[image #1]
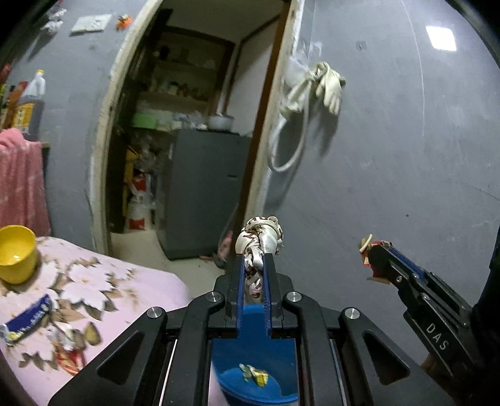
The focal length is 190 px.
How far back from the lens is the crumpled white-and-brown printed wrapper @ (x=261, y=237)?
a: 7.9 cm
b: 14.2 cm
b: 14.2 cm
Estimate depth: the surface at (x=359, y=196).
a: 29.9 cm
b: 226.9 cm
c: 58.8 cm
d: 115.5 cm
c: 58.8 cm
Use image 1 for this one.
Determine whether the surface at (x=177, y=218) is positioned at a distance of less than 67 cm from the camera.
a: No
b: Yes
a: No
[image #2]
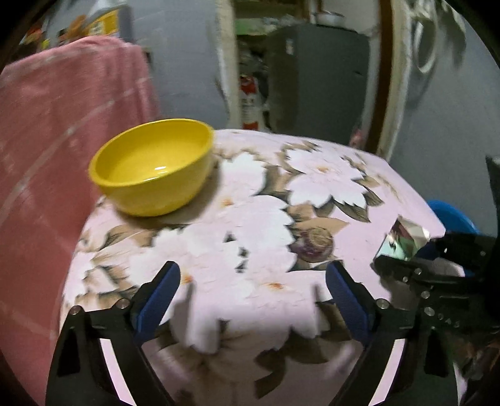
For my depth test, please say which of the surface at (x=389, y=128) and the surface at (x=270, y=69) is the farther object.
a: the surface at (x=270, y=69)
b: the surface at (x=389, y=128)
a: the surface at (x=270, y=69)
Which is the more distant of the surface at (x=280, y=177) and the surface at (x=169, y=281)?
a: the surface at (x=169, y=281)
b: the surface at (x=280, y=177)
b: the surface at (x=280, y=177)
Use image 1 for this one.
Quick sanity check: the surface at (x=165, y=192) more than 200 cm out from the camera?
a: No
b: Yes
a: No
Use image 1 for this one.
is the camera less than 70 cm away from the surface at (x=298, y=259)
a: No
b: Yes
a: No
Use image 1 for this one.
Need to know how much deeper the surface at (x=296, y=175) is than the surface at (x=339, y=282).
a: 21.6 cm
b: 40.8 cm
a: 21.6 cm
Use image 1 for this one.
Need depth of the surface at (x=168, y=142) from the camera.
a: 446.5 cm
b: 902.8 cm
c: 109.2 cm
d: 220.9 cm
c: 109.2 cm
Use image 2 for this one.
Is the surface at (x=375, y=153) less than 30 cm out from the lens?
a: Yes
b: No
b: No
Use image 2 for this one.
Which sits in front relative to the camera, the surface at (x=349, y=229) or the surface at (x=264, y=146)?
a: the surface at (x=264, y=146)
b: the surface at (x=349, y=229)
b: the surface at (x=349, y=229)
